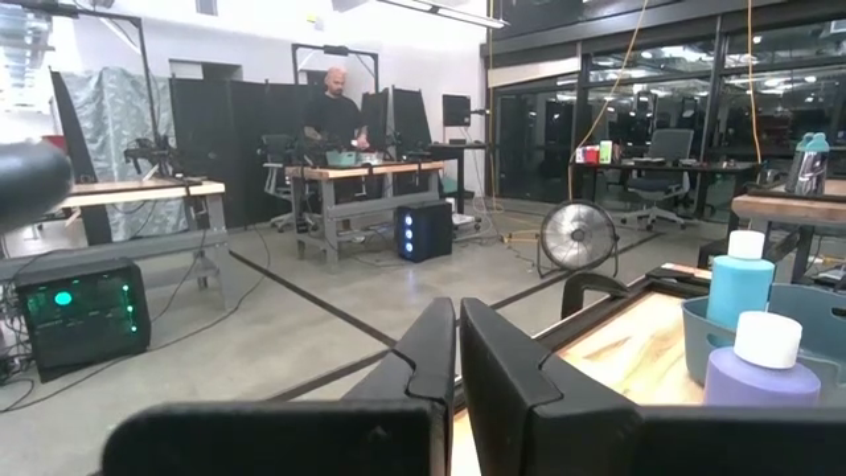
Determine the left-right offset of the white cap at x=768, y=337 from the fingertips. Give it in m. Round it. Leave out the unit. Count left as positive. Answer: -0.22
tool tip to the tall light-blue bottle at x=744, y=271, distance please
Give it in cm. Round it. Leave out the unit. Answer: 43
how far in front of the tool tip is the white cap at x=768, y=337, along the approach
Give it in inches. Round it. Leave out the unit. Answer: 6
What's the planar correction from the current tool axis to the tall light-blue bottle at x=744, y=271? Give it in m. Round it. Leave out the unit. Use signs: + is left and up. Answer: (-0.30, -0.11)
